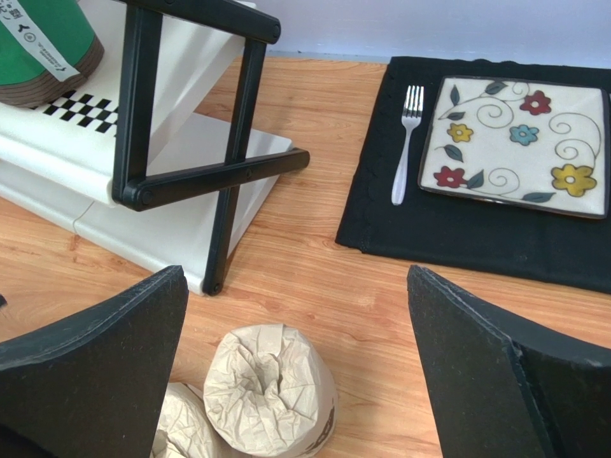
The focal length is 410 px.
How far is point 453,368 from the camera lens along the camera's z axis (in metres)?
0.104

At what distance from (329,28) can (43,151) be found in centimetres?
51.1

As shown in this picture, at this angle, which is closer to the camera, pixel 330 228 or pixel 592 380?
pixel 592 380

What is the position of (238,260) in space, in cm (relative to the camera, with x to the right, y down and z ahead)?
(-8.6, 4.1, 52.9)

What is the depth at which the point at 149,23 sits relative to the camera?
28.5 cm

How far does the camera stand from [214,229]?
469 mm

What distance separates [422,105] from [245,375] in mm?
456

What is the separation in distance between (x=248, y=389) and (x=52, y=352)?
11.43 inches

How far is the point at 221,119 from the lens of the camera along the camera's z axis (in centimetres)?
65.7

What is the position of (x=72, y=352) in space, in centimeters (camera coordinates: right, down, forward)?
(-4.4, 2.4, 7.7)

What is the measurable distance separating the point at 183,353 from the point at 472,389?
17.33 inches

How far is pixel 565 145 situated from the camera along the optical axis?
1.714 ft

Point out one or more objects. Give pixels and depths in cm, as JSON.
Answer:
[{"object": "tan rolls", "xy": [270, 392], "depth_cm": 33.2}]

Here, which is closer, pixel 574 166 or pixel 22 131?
pixel 22 131

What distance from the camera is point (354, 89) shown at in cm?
65.5

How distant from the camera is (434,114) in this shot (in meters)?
0.576

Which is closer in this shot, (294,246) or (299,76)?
(294,246)

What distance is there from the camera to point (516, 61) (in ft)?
2.079
